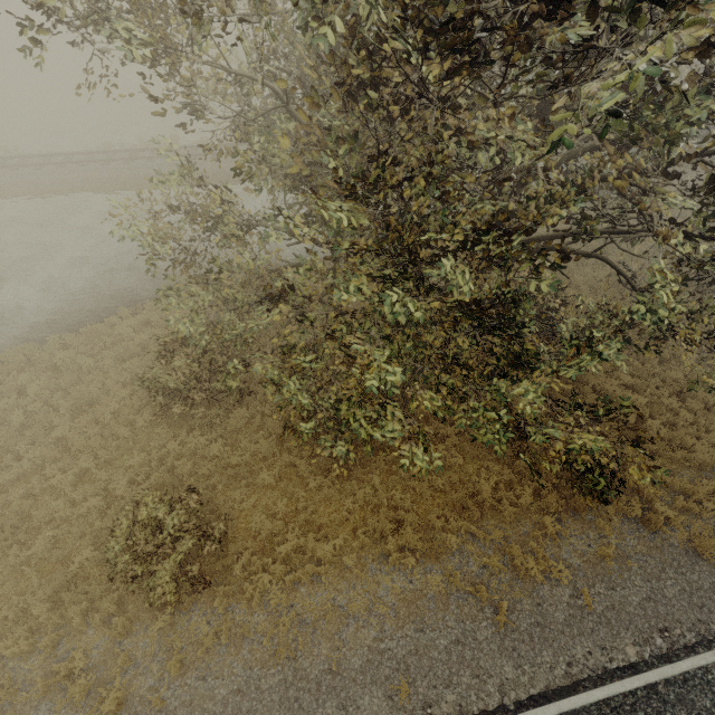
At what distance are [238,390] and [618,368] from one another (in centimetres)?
1453

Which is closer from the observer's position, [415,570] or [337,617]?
[337,617]

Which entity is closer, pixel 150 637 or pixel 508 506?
pixel 150 637

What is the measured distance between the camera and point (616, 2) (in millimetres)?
2895

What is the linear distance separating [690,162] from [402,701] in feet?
37.2

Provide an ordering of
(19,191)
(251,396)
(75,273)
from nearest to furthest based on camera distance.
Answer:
1. (251,396)
2. (75,273)
3. (19,191)

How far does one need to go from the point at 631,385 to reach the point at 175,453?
1627 centimetres

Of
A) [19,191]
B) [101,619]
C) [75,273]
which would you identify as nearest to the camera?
[101,619]

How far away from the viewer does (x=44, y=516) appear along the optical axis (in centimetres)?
983

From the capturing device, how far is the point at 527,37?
316 centimetres

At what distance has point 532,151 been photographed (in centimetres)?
527

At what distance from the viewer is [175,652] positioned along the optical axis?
8023 mm

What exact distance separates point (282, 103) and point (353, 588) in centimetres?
1156

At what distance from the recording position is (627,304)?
16.1 m

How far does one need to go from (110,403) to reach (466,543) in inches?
484

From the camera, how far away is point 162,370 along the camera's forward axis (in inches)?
423

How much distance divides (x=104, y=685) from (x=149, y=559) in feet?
9.83

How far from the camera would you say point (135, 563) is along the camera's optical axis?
820 cm

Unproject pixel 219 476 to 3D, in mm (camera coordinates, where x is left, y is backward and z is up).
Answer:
(4272, -11070, -3684)

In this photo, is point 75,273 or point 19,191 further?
point 19,191

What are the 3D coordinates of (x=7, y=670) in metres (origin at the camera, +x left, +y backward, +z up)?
(7.82, -7.98, -7.00)

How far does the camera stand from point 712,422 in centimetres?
1227
